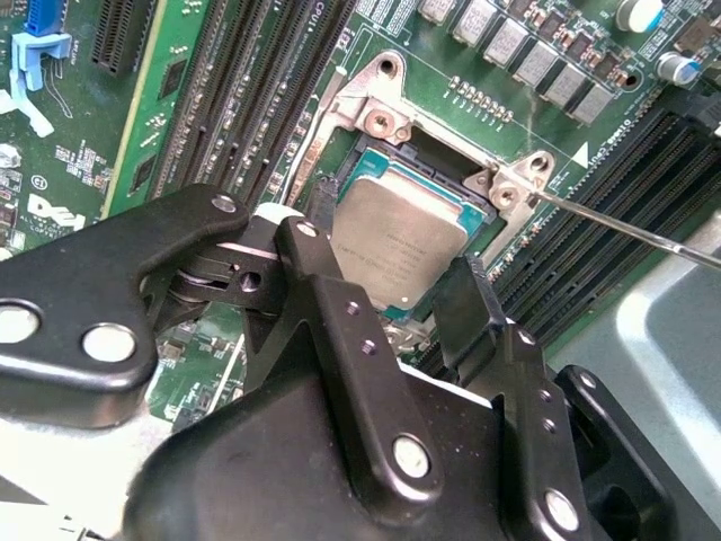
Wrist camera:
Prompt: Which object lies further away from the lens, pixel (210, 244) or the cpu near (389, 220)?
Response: The cpu near (389, 220).

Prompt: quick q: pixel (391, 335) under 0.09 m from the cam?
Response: No.

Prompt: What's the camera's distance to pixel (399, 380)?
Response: 0.07 m.

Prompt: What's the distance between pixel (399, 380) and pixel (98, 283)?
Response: 0.05 m.

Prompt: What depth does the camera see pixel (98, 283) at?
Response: 0.06 m.

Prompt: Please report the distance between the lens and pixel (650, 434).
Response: 0.14 m.

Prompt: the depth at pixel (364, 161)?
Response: 0.14 m.

